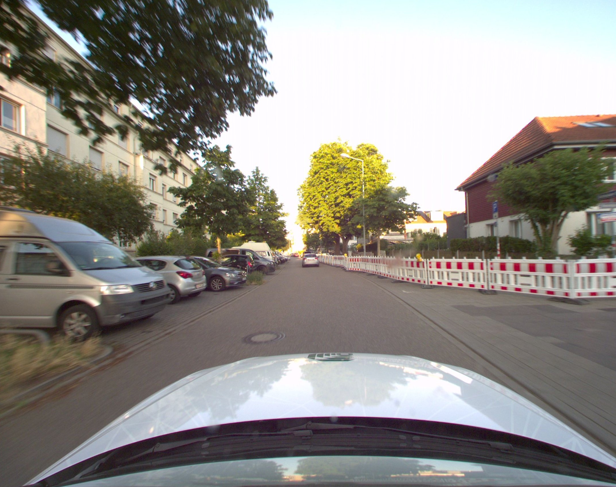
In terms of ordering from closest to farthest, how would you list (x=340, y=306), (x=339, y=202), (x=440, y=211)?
(x=340, y=306), (x=339, y=202), (x=440, y=211)

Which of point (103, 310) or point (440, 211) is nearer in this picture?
point (103, 310)

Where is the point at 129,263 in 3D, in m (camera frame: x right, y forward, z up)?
(-3.89, 6.40, -0.43)

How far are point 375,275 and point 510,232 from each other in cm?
868

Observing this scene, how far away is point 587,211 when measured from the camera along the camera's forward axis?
12494 mm

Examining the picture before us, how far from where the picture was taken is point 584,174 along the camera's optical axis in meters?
9.27

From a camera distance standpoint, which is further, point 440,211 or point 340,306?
point 440,211

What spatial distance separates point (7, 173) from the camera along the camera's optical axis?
1264 centimetres

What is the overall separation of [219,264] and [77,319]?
7019mm

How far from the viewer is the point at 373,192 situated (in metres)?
20.1

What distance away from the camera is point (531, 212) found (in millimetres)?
11068

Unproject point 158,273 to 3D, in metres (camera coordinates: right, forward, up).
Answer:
(-3.32, 6.50, -0.67)

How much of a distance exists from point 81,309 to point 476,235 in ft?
72.3

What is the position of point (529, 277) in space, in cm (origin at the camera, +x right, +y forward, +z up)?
(964, 1136, -145)

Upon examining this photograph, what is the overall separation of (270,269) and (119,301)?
14351 millimetres

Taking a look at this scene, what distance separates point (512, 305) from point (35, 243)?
10.7 m

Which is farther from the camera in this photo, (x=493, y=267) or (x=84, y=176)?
(x=84, y=176)

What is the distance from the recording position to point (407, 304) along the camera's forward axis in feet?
24.3

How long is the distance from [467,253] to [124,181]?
20823 millimetres

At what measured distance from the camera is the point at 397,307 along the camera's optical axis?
7.02m

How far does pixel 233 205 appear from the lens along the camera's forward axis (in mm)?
16194

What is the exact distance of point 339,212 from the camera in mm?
34337

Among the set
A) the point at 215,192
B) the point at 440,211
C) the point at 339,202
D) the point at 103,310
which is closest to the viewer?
the point at 103,310
